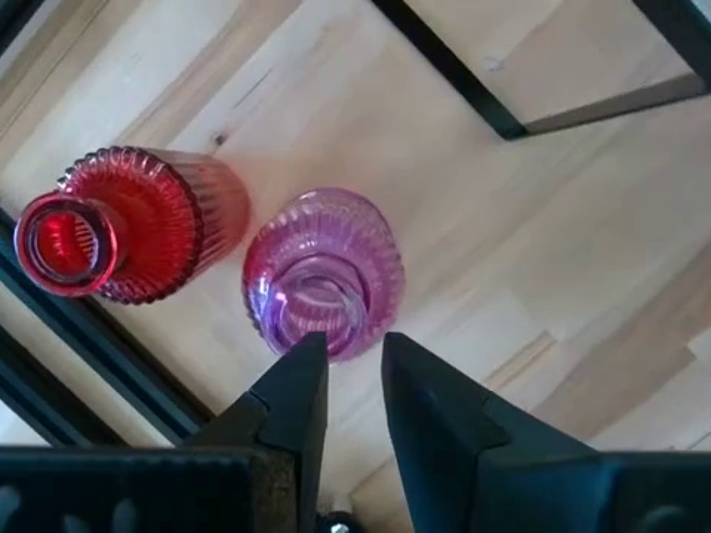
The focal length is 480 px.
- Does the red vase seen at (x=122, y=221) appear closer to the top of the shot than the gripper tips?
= yes
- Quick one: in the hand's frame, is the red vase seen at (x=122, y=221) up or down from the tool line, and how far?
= up: 2.1 cm
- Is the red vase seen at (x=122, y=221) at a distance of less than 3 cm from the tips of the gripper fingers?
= no
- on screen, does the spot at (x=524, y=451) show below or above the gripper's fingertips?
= below
